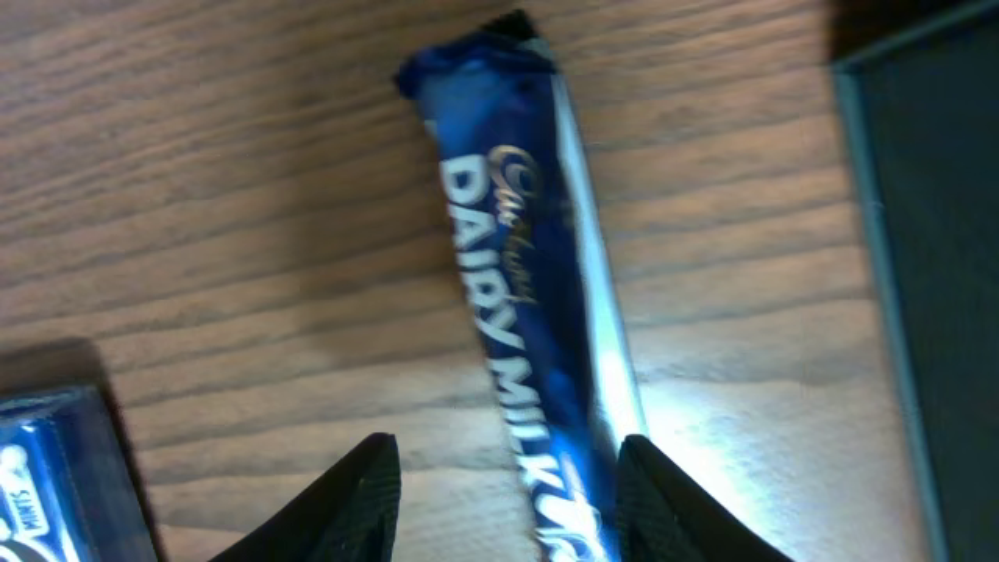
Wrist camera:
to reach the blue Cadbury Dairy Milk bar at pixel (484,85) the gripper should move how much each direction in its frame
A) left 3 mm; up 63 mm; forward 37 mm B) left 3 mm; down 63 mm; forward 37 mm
A) left 3 mm; up 63 mm; forward 37 mm

